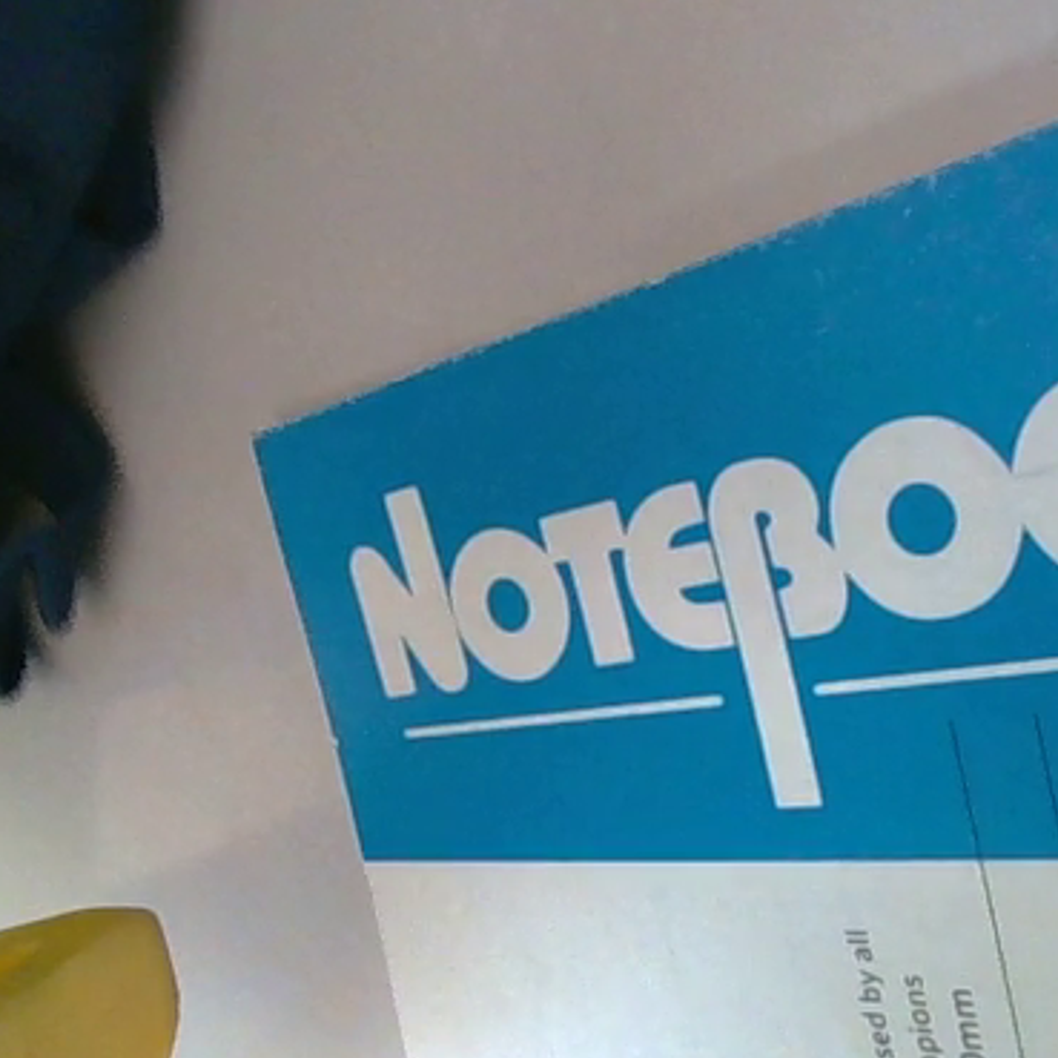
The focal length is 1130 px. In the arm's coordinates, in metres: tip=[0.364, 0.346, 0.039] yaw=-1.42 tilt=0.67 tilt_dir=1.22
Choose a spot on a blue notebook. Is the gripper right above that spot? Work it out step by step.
Blue notebook: pixel (970, 451)
Where the gripper would land: (823, 873)
Error right in the image: about 0.015 m
Error up in the image: about 0.042 m
Image right, in the arm's axes = (cos(yaw), sin(yaw)) = (cos(-1.42), sin(-1.42)) = (0.150, -0.989)
Image up, in the arm's axes = (-sin(yaw), cos(yaw)) = (0.989, 0.150)
Move = error right * image right + error up * image up = 0.015 * (0.150, -0.989) + 0.042 * (0.989, 0.150) = (0.044, -0.009) m
New position = tip + move = (0.364, 0.346) + (0.044, -0.009) = (0.408, 0.337) m
Distance to move = sqrt(0.044^2 + (-0.009)^2) = 0.045 m
Lined up (within 0.02 m)? 0.045 >= 0.02, so no
